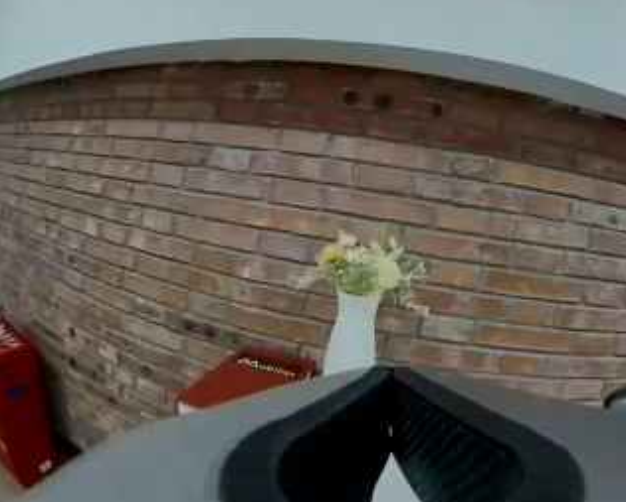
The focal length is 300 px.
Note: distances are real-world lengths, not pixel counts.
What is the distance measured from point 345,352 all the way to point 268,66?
26.08 inches

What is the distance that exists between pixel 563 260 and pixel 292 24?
0.750 metres

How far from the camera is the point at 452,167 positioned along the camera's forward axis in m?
0.559

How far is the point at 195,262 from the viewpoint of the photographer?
2.447 ft

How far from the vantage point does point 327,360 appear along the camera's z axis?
0.526 metres

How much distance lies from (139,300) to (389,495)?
0.760 metres

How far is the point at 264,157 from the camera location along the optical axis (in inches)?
26.70

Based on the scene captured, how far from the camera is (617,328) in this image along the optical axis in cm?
46.6

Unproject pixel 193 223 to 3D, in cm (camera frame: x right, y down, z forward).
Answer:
(-29.8, -6.5, 74.2)

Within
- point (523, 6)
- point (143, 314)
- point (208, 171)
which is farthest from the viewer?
point (143, 314)

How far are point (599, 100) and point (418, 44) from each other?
0.387m

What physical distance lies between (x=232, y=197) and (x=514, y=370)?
29.71 inches

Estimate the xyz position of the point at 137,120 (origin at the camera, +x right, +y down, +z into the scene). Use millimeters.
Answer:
(-519, -359, 791)

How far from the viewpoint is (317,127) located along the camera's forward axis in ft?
2.092

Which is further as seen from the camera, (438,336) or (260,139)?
(260,139)

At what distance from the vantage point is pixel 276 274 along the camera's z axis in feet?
2.246

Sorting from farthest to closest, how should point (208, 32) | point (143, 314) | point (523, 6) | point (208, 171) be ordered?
1. point (143, 314)
2. point (208, 171)
3. point (208, 32)
4. point (523, 6)

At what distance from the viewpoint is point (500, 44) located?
15.18 inches

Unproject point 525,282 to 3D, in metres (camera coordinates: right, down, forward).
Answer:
(0.443, 0.077, 0.529)

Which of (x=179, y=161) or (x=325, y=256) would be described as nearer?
(x=325, y=256)

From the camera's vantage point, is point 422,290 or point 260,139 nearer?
point 422,290

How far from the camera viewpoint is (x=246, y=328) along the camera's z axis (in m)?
0.715

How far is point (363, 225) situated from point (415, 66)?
0.345 m
